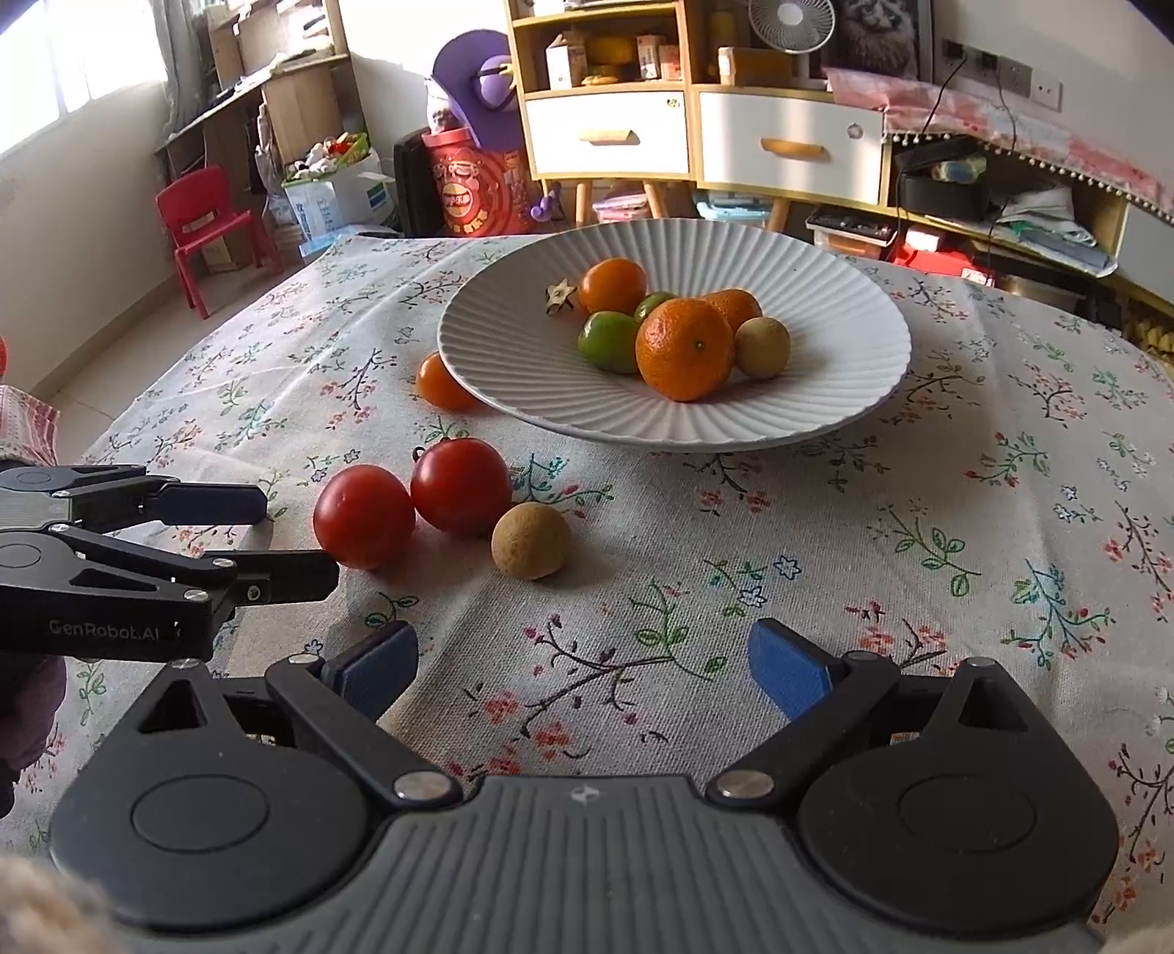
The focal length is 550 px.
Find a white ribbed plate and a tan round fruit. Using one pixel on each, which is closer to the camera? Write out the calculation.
White ribbed plate: pixel (843, 382), depth ~ 19.0 cm
Tan round fruit: pixel (531, 541), depth ~ 16.5 cm
Comparison: 16.5 < 19.0
Closer to the camera: tan round fruit
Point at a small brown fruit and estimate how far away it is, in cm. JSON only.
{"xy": [763, 346], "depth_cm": 20.6}
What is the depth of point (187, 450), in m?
0.273
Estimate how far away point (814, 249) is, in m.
0.255
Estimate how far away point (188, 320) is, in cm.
144.7
